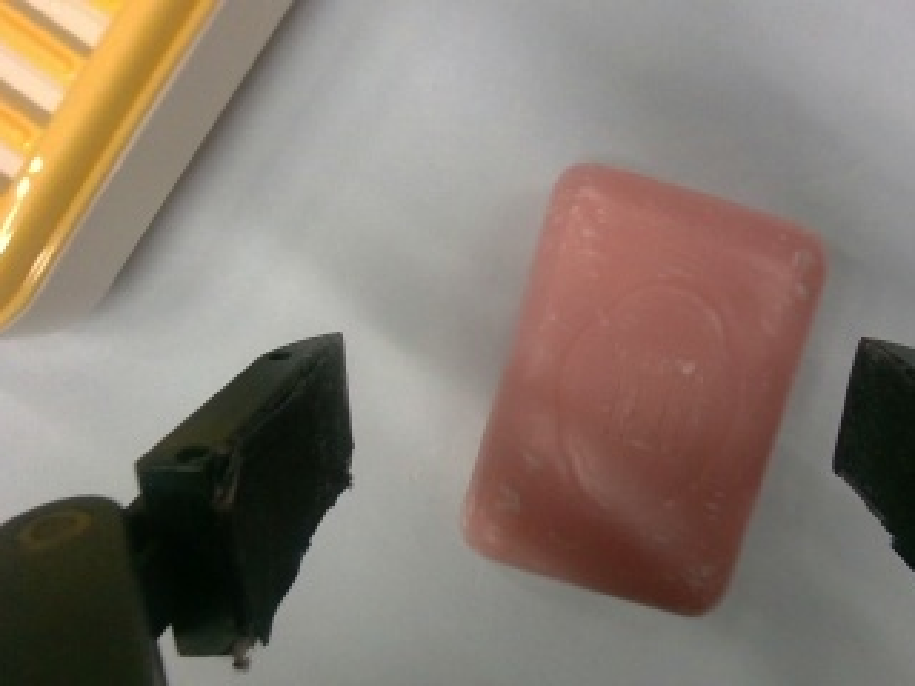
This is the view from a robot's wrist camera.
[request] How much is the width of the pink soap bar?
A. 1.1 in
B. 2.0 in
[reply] B.
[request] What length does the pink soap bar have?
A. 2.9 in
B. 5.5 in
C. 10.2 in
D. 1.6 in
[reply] A.
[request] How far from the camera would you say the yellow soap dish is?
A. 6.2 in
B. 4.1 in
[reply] B.
